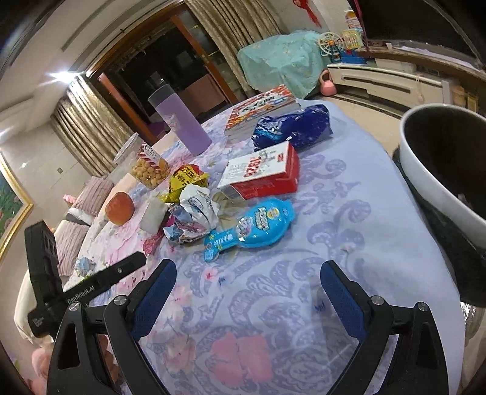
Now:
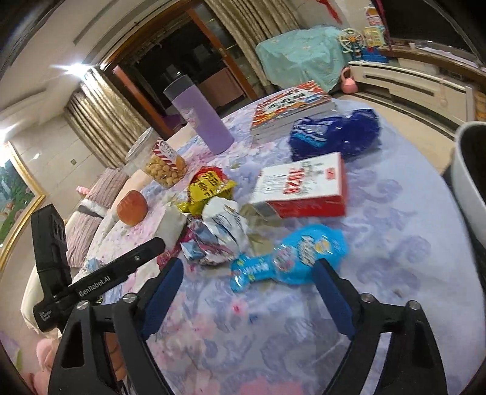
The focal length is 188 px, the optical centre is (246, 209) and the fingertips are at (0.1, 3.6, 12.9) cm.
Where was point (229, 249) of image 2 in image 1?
[202, 225]
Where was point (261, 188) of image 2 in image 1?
[227, 175]
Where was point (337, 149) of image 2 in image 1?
[292, 140]
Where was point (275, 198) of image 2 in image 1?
[236, 181]
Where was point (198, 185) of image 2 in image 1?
[177, 177]
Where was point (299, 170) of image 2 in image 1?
[258, 158]
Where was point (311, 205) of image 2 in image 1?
[266, 184]
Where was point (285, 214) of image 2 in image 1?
[248, 196]
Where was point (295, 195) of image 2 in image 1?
[252, 176]
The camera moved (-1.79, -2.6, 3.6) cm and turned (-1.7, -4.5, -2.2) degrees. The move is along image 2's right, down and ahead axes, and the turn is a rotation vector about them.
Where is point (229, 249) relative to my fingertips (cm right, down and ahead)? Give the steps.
Same point in image 1: (202, 225)
Lens distortion: small
Without the rotation = (202, 225) rotated by (1.7, 4.5, 2.2) degrees = (217, 218)
Parallax in y = 218 - 249 = -31 px
Pixels from centre = 218 - 209 = 9 px
Depth = (focal length × move down - pixels from centre × move ahead) / parallax = (188 × (-2.6) - 9 × 3.6) / (-31) = (-488.8 - 32.4) / (-31) = -521.2 / (-31) = 16.8 cm
Right of the camera = (x - centre x) × depth / focal length = (229 - 246) × 16.8 / 188 = -1.5 cm
Down from the camera = (y - centre y) × depth / focal length = (249 - 209) × 16.8 / 188 = 3.6 cm
Offset = (right, down, depth) - fingertips = (-1.5, 3.6, 16.8) - (0.1, 3.6, 12.9) = (-1.6, 0.0, 3.9) cm
Would the fingertips close on that exact spot? no
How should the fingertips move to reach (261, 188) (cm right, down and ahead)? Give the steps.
Same point in image 1: (227, 175)
Lens distortion: small
Without the rotation = (227, 175) rotated by (1.7, 4.5, 2.2) degrees = (243, 169)
Parallax in y = 169 - 188 = -19 px
Pixels from centre = 169 - 209 = -40 px
Depth = (focal length × move down - pixels from centre × move ahead) / parallax = (188 × (-2.6) - (-40) × 3.6) / (-19) = (-488.8 - (-144)) / (-19) = -344.8 / (-19) = 18.1 cm
Right of the camera = (x - centre x) × depth / focal length = (261 - 246) × 18.1 / 188 = 1.4 cm
Down from the camera = (y - centre y) × depth / focal length = (188 - 209) × 18.1 / 188 = -2.0 cm
Offset = (right, down, depth) - fingertips = (1.4, -2.0, 18.1) - (0.1, 3.6, 12.9) = (1.3, -5.6, 5.2) cm
Would the fingertips close on that exact spot? no
